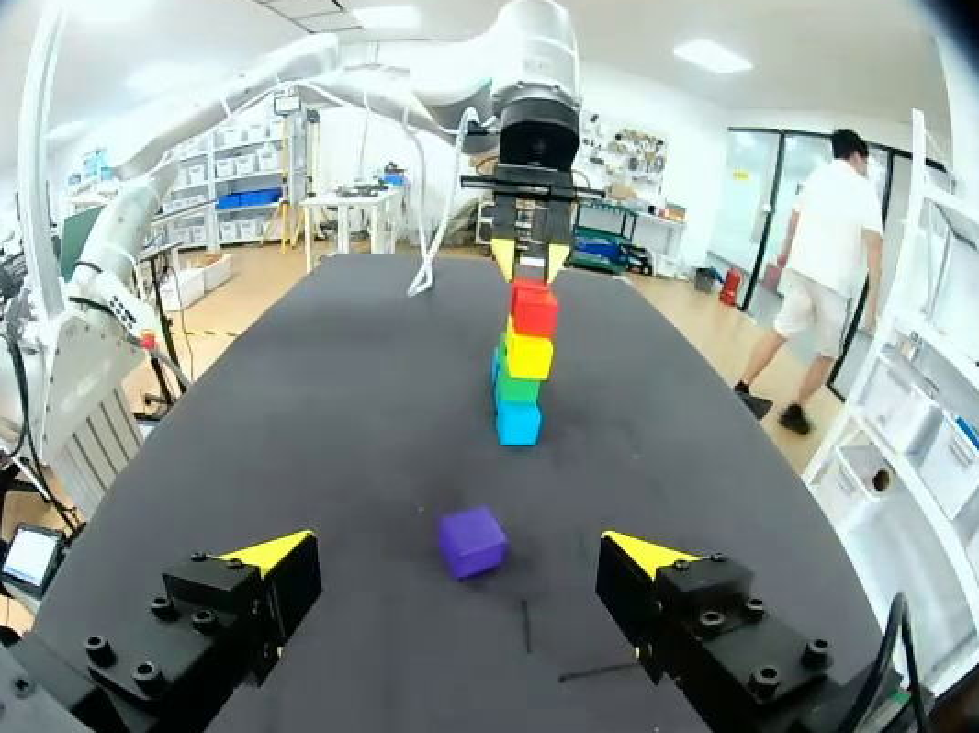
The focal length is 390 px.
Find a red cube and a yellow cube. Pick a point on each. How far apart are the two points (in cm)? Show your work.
Red cube: at (537, 305), depth ≈ 28.7 cm
Yellow cube: at (528, 351), depth ≈ 29.9 cm
Gap across the image ≈ 3.5 cm
Depth gap = 29.9 - 28.7 = 1.2 cm
Straight-line distance = sqrt(gap across the image^2 + depth gap^2) = sqrt(3.5^2 + 1.2^2) = 3.7 cm
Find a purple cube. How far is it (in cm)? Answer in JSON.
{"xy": [471, 535], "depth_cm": 21.3}
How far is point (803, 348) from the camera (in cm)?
283.5
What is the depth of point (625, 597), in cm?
8.3
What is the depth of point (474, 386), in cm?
39.9
